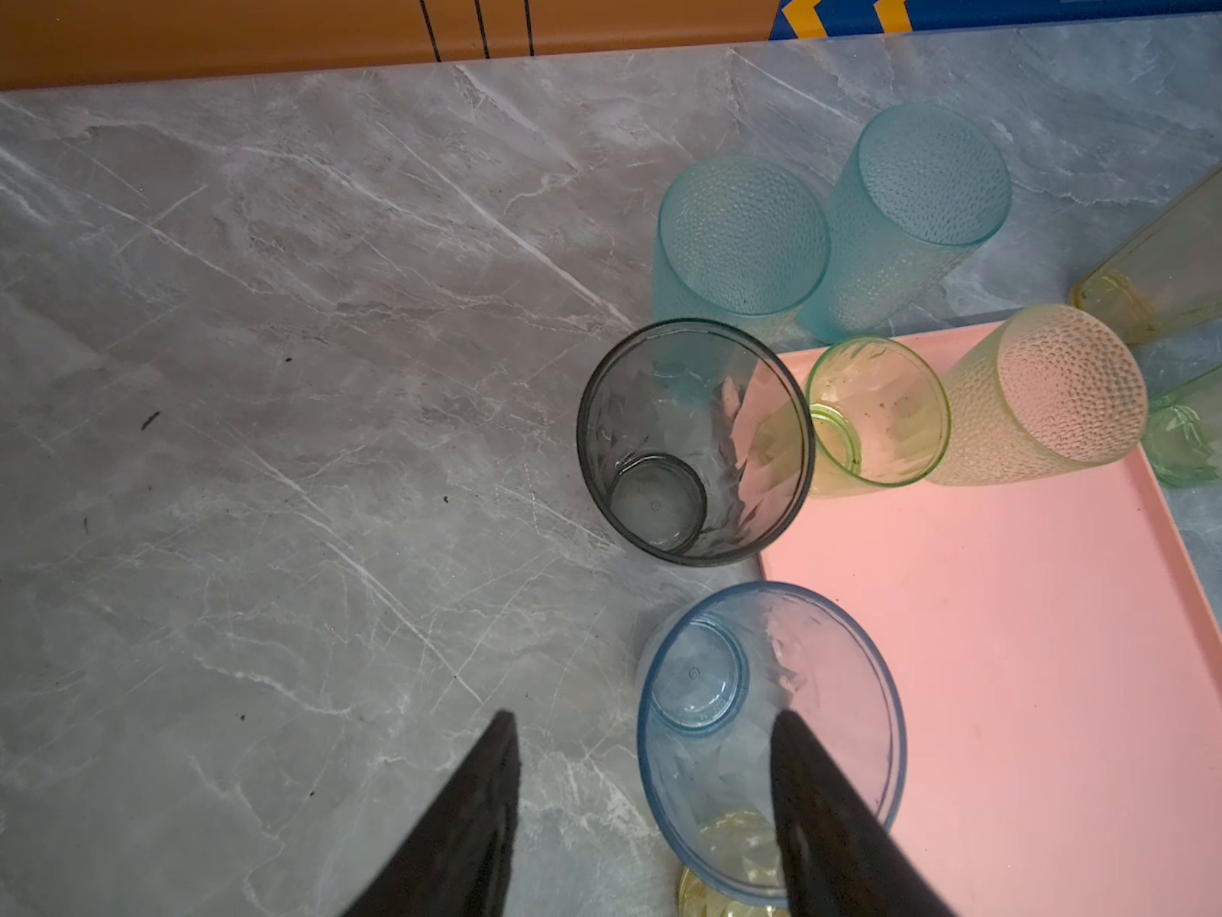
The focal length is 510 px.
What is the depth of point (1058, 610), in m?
0.315
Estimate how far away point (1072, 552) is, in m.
0.326
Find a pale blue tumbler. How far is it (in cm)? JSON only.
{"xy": [922, 192], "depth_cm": 24.5}
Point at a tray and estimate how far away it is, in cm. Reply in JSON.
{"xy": [1096, 794], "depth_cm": 29.0}
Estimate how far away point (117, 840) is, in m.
0.243
